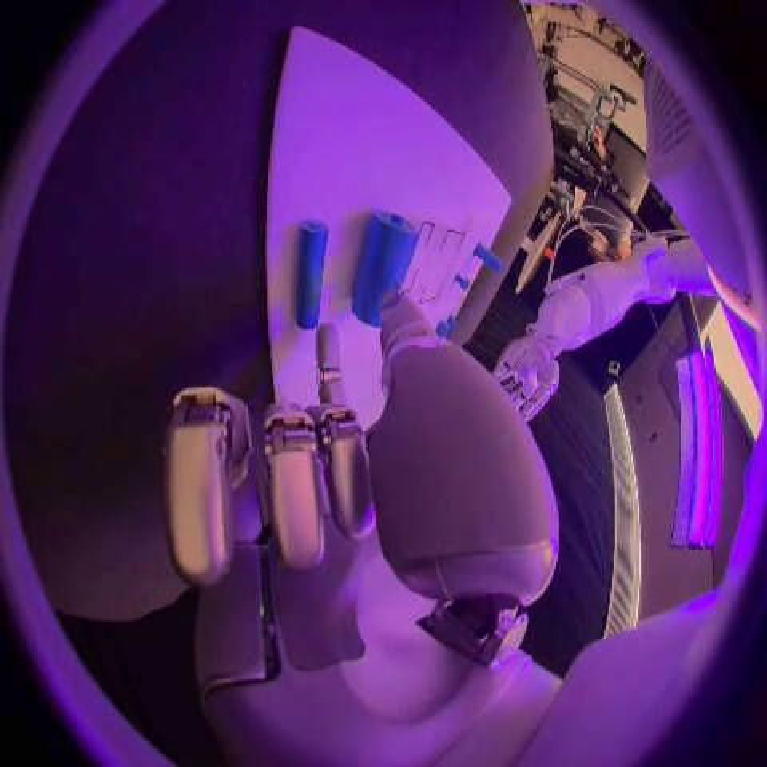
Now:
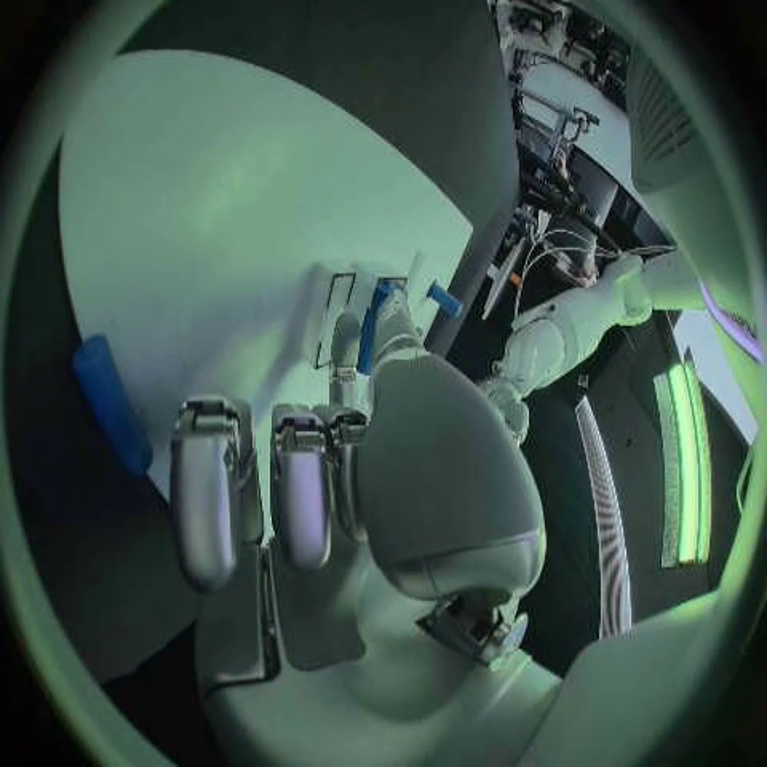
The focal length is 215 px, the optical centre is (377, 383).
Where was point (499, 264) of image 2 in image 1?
[534, 237]
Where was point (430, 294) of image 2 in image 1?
[476, 252]
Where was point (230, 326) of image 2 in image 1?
[351, 245]
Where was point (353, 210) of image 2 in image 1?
[433, 176]
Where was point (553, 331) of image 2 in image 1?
[582, 298]
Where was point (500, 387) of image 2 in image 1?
[534, 346]
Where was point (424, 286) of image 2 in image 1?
[470, 244]
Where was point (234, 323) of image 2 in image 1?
[354, 243]
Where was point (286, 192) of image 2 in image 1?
[398, 158]
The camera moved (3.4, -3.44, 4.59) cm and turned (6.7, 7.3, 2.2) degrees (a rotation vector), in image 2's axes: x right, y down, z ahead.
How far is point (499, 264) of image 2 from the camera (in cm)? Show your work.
Match in image 1: (534, 237)
Lens distortion: too large to triangulate
Estimated depth ≈ 138.3 cm
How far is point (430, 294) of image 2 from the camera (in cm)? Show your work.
Match in image 1: (476, 252)
Lens distortion: too large to triangulate
Estimated depth ≈ 24.5 cm
